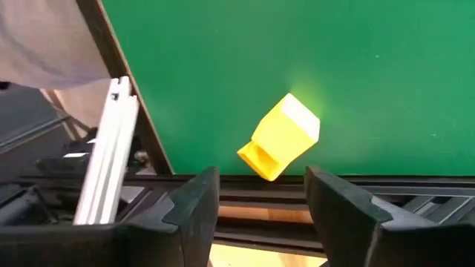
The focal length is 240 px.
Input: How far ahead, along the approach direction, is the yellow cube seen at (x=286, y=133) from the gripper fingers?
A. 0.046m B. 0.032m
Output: A. 0.046m
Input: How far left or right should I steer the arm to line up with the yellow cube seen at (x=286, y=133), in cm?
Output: 1.6cm right.
